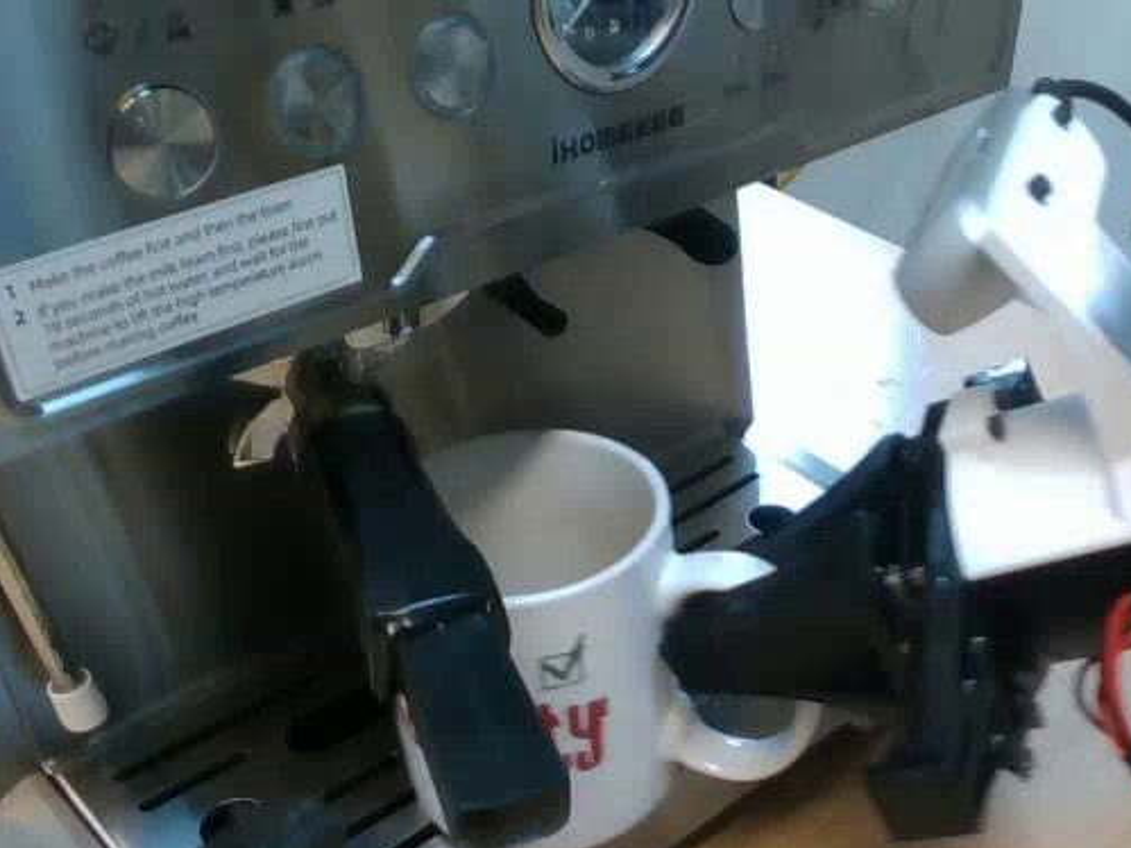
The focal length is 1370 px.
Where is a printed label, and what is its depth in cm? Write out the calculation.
Location: (180, 284)
Edges: (158, 220), (195, 342)
Size in pixels = sqrt((195 - 158)**2 + (342 - 220)**2) = 127 px
Actual size ~ 2.4 cm
Depth = focal length * actual size / size in pixels = 1370 * 2.4 / 127 = 25.9 cm
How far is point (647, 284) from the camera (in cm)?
49.3
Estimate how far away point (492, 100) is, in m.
0.283
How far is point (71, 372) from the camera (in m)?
0.246
